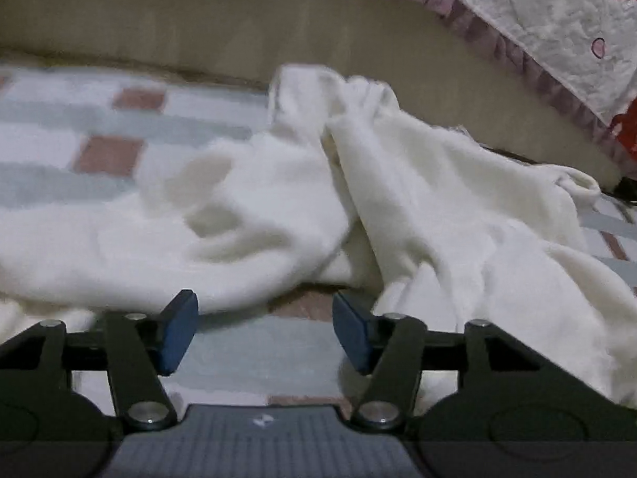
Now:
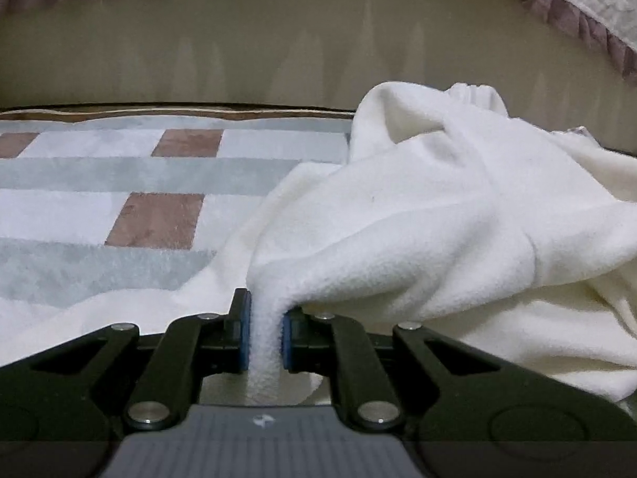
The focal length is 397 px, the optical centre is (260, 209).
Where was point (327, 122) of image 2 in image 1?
[253, 96]
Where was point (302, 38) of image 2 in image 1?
[246, 24]
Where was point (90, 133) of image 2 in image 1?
[60, 82]
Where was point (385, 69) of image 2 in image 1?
[314, 57]
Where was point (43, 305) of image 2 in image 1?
[19, 210]
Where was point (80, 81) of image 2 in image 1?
[55, 35]
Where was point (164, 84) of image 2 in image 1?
[126, 48]
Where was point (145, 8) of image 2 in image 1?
out of view
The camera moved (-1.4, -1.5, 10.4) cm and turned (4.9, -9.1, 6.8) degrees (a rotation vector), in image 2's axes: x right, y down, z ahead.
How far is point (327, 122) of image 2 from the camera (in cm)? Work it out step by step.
In image 1: (253, 96)
Lens distortion: small
Without the rotation = (253, 96) rotated by (-4.9, 9.1, -6.8) degrees = (305, 129)
Shift in x = 305 − 327 = -22 px
Pixels from centre = 305 − 260 = 45 px
Depth = (focal length × move right − pixels from centre × move ahead) ÷ shift = (397 × (-1.4) − 45 × 10.4) ÷ (-22) = (-555.8 − 468) ÷ (-22) = -1023.8 ÷ (-22) = 46.5 cm
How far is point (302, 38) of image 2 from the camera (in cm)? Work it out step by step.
In image 1: (246, 24)
Lens distortion: too large to triangulate
Estimated depth ≈ 45.2 cm
